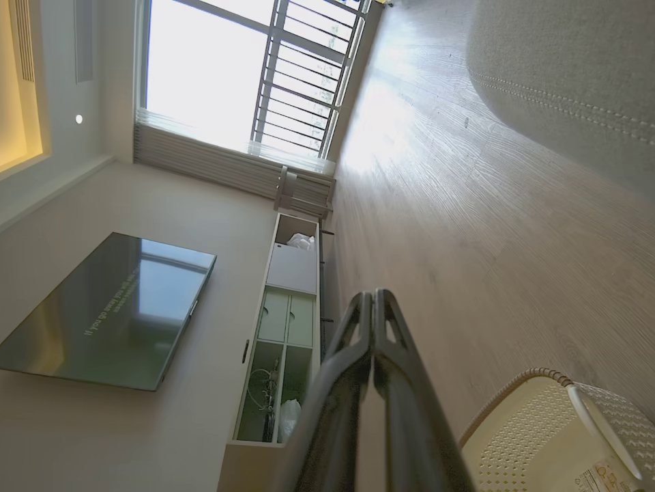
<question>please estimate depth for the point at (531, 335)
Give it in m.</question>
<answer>about 0.604 m</answer>
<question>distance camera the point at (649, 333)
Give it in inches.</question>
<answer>about 15.7 in</answer>
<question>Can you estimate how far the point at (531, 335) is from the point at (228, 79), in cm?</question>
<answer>about 365.4 cm</answer>
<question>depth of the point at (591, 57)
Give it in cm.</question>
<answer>about 17.9 cm</answer>
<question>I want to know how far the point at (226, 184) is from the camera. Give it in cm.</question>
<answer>about 375.1 cm</answer>
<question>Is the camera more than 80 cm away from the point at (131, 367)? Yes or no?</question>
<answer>yes</answer>
